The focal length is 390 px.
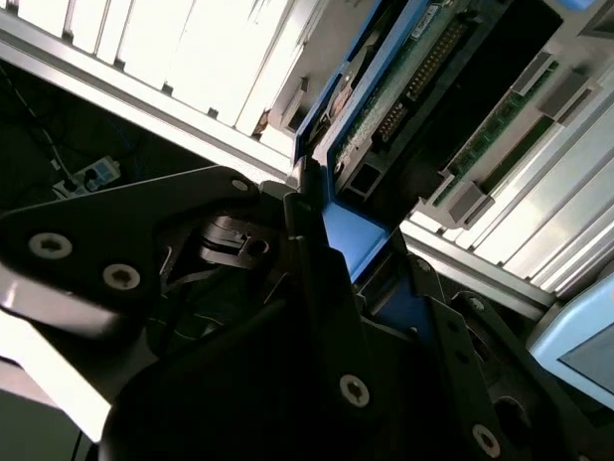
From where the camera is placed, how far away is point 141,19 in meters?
0.29

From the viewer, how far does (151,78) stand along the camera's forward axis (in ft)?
1.02

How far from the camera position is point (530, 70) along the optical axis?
287 millimetres

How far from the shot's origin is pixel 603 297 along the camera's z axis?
0.38m

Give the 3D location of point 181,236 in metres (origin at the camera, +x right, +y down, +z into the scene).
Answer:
(-0.030, 0.002, 0.094)

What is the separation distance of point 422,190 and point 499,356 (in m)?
0.05

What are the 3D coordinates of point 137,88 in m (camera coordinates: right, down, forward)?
(-0.137, -0.115, 0.316)

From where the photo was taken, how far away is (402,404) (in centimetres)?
7.5

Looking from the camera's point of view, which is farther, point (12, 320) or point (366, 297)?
point (366, 297)

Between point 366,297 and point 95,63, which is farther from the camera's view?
point 95,63

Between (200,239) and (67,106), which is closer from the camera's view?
(200,239)

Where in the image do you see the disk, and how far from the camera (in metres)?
(381, 99), 0.128 metres

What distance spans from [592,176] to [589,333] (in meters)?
0.17

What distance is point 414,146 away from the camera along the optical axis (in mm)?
117

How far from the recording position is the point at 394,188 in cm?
12.4

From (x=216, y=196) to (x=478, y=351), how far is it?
8.2cm

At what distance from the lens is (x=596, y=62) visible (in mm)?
287
